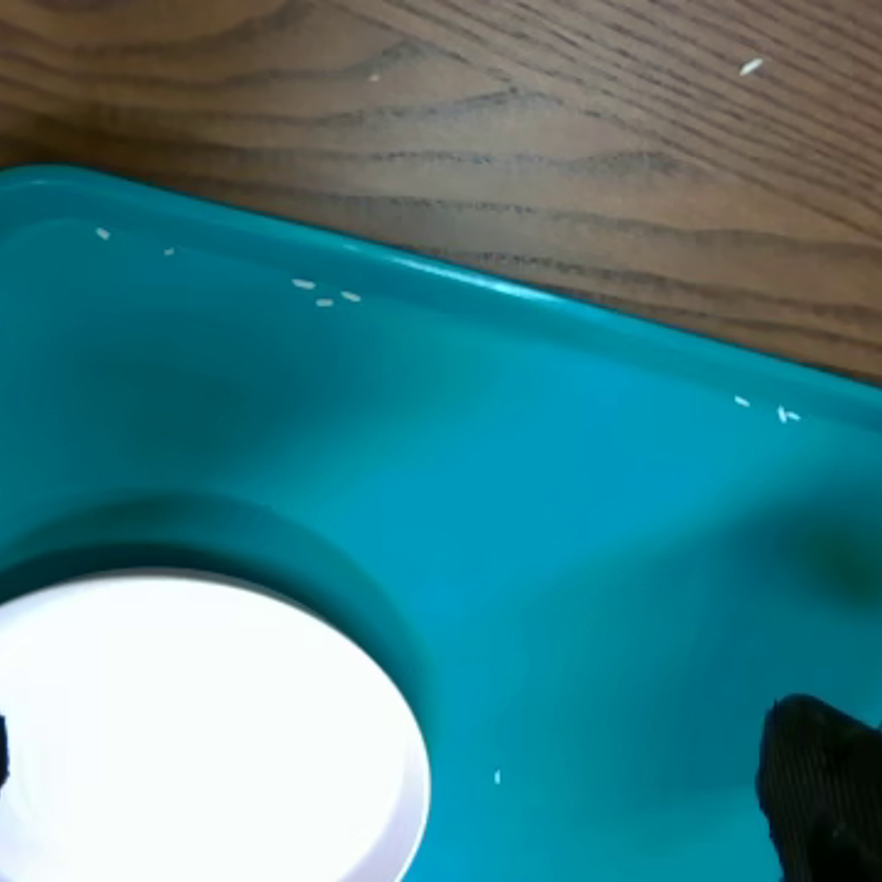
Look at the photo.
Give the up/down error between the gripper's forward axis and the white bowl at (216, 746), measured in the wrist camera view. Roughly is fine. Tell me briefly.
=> About 152 millimetres down.
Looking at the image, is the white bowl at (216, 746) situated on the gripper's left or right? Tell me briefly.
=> Left!
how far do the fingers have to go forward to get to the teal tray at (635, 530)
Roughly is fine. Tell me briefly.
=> About 164 millimetres, forward only.
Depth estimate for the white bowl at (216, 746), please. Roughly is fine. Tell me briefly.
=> 286 millimetres from the camera.
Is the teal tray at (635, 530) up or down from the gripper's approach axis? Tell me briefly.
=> Shift down.
